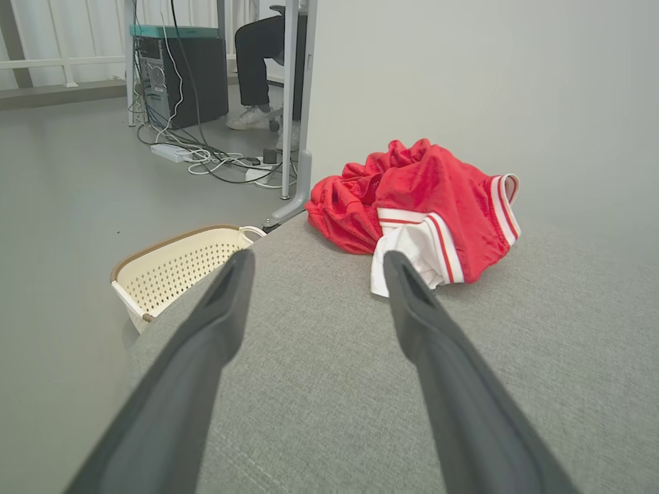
Comparing the dark computer tower near (172, 79) and the point at (655, 171), the smaller distance from the camera belongs to the point at (655, 171).
Looking at the point at (55, 133) and the point at (220, 184), the camera sits closer to the point at (220, 184).
The dark computer tower near (172, 79) lies at a distance from the point at (47, 315) of about 140.1 cm.
The Euclidean distance from the point at (390, 31) to the point at (633, 272) measures 68.9 cm.
